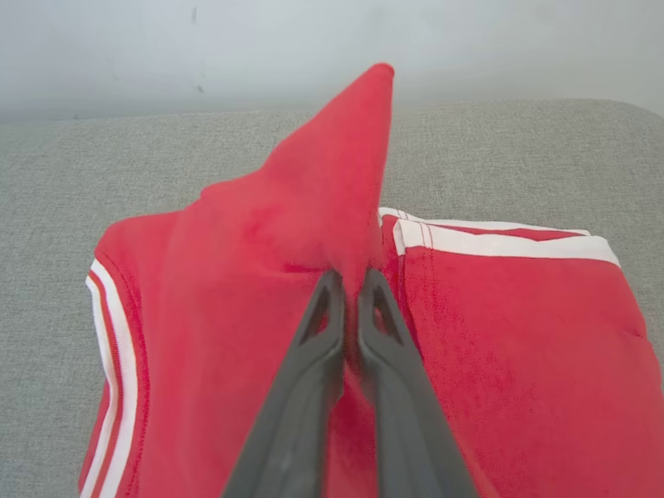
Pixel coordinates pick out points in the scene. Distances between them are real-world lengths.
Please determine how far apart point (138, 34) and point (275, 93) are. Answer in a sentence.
Point (138, 34) and point (275, 93) are 14.2 centimetres apart.
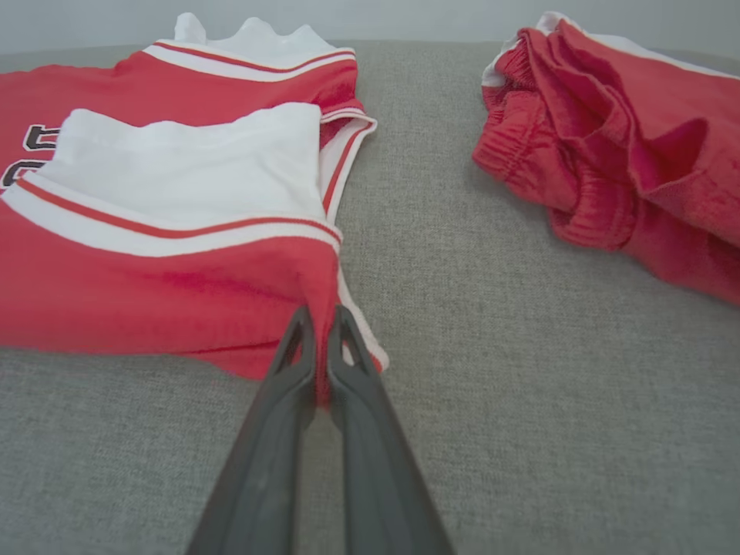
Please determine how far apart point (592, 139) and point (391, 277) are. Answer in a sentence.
Point (592, 139) and point (391, 277) are 9.0 centimetres apart.
